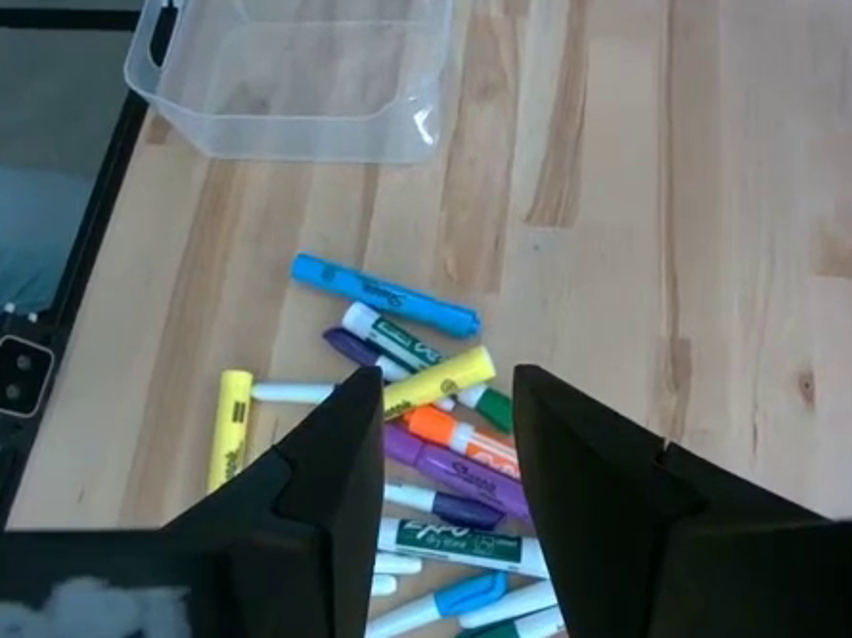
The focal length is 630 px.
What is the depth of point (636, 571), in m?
0.064
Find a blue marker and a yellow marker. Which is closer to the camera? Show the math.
Blue marker: at (450, 317), depth ≈ 36.1 cm
Yellow marker: at (468, 370), depth ≈ 32.8 cm
Compare the depths: 32.8 < 36.1
Closer to the camera: yellow marker
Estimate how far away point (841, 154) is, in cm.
38.2
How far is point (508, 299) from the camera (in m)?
0.377
